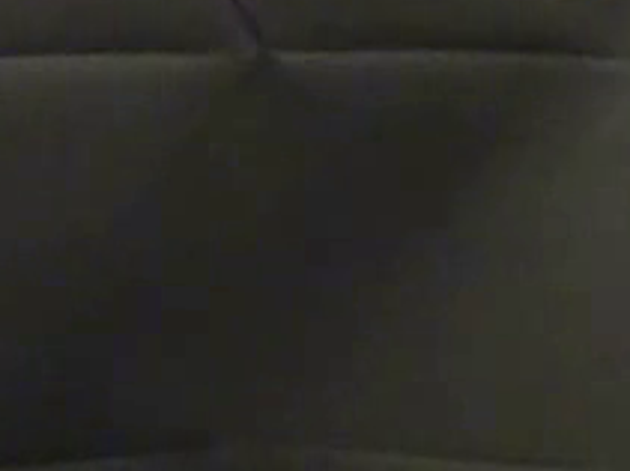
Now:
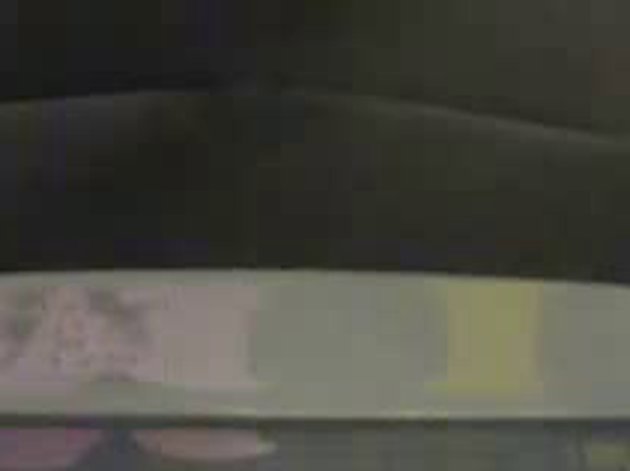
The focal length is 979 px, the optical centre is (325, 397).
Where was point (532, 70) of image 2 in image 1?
[506, 409]
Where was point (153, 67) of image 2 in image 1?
[134, 433]
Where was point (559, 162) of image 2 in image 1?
out of view
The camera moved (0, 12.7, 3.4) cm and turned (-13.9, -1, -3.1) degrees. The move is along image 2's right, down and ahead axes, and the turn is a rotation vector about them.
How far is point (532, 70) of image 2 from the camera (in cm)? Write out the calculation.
In image 1: (506, 409)
Lens distortion: too large to triangulate
Estimated depth ≈ 71.2 cm
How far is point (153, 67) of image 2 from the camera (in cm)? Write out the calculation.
In image 1: (134, 433)
Lens distortion: too large to triangulate
Estimated depth ≈ 67.4 cm
